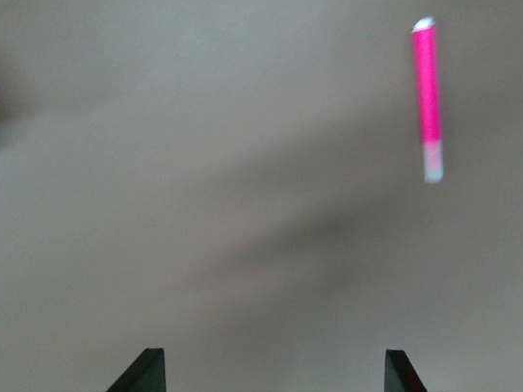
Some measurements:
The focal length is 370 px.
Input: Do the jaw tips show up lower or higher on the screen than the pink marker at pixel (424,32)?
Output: Lower.
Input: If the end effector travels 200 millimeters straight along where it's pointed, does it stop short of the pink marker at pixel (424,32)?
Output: No.
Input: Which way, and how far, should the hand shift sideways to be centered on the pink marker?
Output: Right 107 millimeters.
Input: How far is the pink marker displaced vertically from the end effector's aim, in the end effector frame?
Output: Up 194 millimeters.
